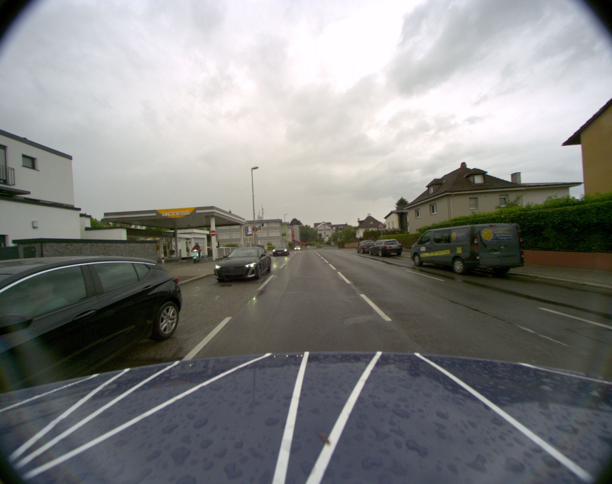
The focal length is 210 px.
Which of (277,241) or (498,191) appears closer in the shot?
(498,191)

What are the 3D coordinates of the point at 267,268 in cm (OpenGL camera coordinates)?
(-214, -130, -1147)

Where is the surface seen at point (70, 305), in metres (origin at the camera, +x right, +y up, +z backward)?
(-2.67, -0.69, -2.43)

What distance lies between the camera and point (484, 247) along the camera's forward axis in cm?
773

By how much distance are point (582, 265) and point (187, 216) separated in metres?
25.2

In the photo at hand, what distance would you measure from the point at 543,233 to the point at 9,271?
20133 mm

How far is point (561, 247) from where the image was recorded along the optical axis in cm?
857

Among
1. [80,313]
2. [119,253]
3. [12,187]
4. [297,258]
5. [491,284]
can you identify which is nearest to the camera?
[80,313]

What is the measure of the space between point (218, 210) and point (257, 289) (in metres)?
16.2

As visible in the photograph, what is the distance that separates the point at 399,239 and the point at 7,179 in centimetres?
3084

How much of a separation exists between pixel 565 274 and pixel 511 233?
261 centimetres

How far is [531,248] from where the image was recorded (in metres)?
9.72

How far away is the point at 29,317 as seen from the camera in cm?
228

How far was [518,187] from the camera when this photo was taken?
2346 centimetres

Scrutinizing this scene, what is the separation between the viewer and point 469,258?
26.2 feet

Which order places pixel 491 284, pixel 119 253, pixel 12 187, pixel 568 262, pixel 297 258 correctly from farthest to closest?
pixel 297 258, pixel 12 187, pixel 119 253, pixel 568 262, pixel 491 284

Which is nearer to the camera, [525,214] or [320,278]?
[320,278]

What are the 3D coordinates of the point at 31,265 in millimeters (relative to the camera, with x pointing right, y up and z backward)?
(-9201, -723, -7182)

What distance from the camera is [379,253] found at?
19493 mm

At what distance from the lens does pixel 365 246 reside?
24.8 metres

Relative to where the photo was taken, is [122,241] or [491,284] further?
[122,241]

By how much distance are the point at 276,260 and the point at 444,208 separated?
65.7 feet

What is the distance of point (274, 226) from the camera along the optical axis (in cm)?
7173
